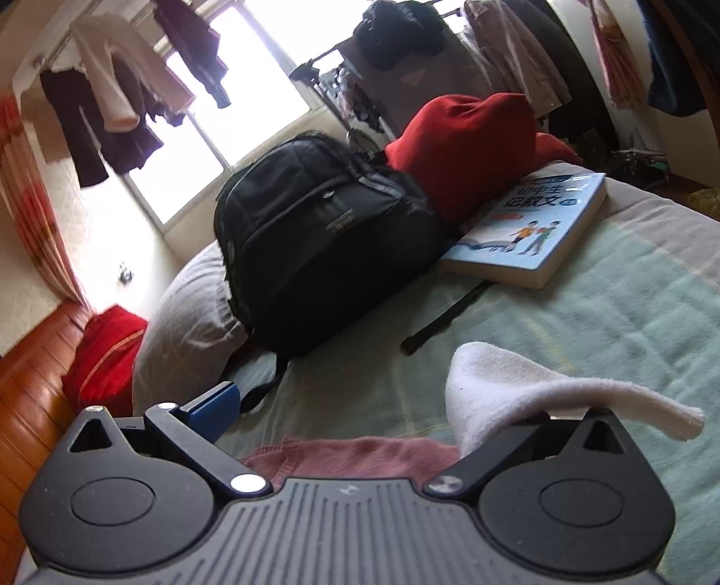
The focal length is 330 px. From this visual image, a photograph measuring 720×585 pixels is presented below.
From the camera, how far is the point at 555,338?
0.900 feet

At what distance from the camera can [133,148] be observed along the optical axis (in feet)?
5.014

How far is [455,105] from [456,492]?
74.8cm

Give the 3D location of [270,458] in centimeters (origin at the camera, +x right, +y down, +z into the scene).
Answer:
(-9.1, 17.4, 35.8)

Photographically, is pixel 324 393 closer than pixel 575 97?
Yes

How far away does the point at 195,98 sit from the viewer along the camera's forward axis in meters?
1.401

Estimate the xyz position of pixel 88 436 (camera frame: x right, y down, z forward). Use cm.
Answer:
(-6.8, 3.3, 6.3)

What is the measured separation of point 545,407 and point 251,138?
2523 mm

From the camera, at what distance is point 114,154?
147.0 cm

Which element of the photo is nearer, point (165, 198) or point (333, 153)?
point (333, 153)

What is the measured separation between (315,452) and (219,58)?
1.815 meters

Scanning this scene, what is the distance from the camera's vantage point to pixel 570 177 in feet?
1.419

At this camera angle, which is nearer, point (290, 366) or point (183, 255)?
point (290, 366)

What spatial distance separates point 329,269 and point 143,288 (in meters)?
2.146

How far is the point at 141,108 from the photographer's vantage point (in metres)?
1.371

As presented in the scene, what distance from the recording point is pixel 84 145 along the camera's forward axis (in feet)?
3.748

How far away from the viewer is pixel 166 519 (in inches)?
1.67

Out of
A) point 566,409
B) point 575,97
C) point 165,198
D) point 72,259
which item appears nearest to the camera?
point 566,409

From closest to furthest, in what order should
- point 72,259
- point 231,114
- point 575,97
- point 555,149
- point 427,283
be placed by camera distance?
point 427,283 < point 555,149 < point 575,97 < point 72,259 < point 231,114

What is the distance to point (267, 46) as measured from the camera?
178.9 centimetres

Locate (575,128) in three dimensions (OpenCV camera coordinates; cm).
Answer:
(110.7, -88.0, 117.3)

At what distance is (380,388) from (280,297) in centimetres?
17.9

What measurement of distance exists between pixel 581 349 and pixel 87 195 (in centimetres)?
272.6
